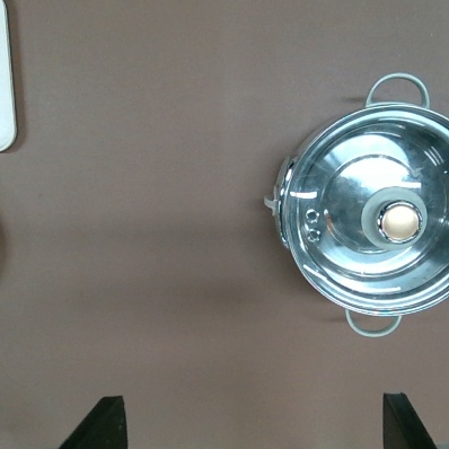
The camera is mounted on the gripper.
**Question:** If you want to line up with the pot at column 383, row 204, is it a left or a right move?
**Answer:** right

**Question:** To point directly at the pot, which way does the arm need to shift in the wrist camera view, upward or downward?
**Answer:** up

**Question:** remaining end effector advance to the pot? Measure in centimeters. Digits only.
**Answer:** 30

